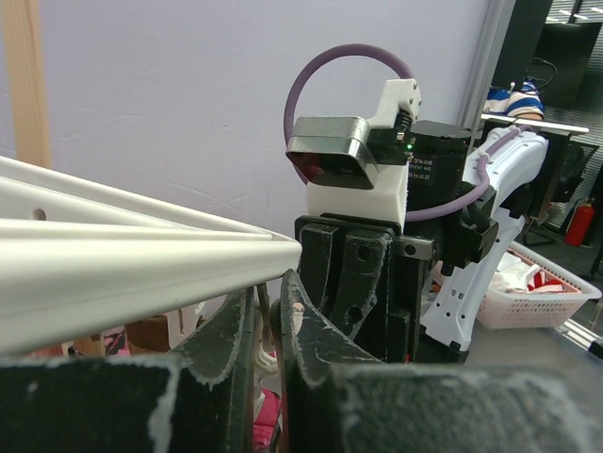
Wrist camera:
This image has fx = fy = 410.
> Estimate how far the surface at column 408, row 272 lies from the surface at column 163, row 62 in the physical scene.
492mm.
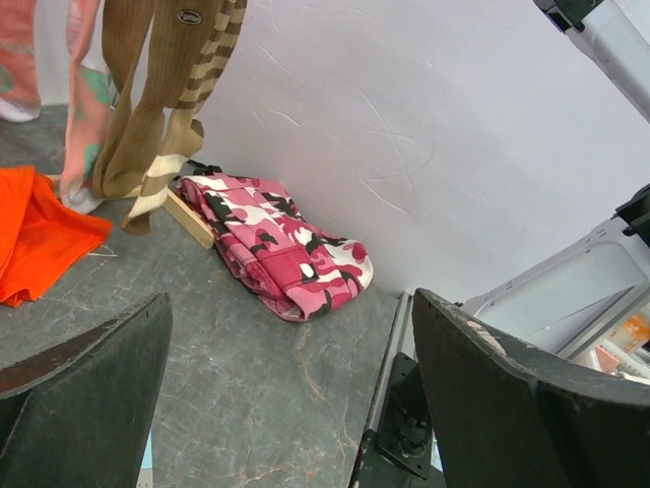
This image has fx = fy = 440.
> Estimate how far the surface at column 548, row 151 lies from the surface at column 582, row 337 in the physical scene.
351mm.
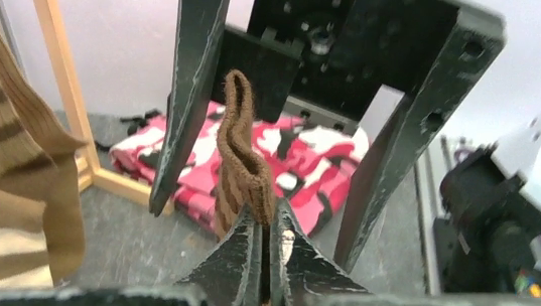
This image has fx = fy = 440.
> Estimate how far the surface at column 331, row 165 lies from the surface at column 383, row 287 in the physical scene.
181mm.
